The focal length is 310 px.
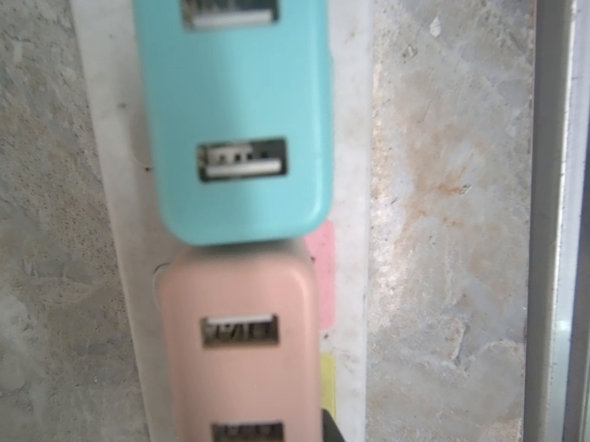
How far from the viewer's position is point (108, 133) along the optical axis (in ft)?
0.265

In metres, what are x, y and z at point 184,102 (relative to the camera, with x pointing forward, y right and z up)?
(0.041, -0.015, 0.015)

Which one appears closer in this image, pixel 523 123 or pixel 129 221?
pixel 129 221

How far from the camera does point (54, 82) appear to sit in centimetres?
10.3

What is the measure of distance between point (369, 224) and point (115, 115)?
0.078 meters

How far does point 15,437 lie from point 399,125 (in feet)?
0.689

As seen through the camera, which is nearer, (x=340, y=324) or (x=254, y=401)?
(x=254, y=401)

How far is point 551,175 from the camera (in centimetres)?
13.5

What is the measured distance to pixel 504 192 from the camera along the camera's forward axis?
0.134 m

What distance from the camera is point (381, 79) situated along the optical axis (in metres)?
0.119

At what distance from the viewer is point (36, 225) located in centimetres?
11.1

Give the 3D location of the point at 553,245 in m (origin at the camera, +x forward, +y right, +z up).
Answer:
(0.140, 0.103, -0.010)

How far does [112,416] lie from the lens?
131 mm

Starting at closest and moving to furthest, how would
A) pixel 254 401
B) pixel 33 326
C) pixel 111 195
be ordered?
1. pixel 254 401
2. pixel 111 195
3. pixel 33 326

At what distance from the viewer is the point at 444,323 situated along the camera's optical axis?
0.470 ft

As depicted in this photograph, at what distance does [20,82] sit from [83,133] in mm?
25

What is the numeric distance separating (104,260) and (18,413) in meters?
0.084

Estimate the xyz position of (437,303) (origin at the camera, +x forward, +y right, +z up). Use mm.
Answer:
(141, 60, -33)

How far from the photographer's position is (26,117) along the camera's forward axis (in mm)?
103

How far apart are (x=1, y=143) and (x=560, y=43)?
202mm

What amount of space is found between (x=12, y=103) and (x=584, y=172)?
8.35 inches

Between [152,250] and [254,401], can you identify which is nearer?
[254,401]

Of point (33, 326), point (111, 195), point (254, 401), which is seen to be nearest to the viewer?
point (254, 401)
